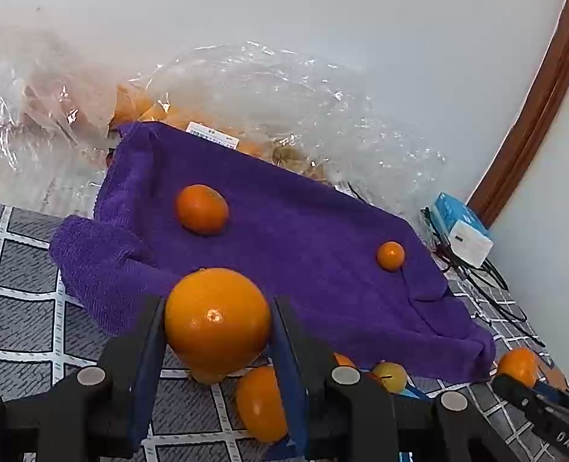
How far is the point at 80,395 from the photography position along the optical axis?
64 millimetres

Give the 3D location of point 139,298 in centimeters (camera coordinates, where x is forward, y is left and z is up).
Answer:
(16.7, 6.9, -3.4)

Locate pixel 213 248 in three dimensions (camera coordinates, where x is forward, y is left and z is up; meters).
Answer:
(0.274, 0.053, -0.013)

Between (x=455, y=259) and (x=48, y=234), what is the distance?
1.894ft

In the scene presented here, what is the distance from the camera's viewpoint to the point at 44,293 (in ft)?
0.550

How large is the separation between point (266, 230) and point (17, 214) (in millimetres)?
211

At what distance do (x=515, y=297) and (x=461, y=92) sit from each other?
0.422m

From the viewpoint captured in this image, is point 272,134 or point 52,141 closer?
point 52,141

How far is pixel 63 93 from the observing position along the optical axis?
256mm

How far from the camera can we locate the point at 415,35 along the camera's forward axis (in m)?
0.493

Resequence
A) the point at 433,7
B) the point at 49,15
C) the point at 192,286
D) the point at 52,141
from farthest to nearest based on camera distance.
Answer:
1. the point at 433,7
2. the point at 49,15
3. the point at 52,141
4. the point at 192,286

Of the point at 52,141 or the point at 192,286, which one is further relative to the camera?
the point at 52,141

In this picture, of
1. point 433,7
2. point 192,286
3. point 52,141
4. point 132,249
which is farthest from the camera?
point 433,7

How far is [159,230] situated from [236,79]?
0.779 feet

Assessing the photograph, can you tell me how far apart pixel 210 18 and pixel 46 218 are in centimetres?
32.9

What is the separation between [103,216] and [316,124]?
33.8 cm

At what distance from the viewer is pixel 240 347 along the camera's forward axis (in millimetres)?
104

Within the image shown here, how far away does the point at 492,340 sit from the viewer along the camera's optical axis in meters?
0.323

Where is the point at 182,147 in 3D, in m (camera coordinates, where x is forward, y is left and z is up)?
(0.336, 0.096, 0.079)

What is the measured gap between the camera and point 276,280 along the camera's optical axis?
0.285 m

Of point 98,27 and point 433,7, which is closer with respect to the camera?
point 98,27

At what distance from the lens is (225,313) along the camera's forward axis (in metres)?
0.103

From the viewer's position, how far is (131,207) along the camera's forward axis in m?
0.211
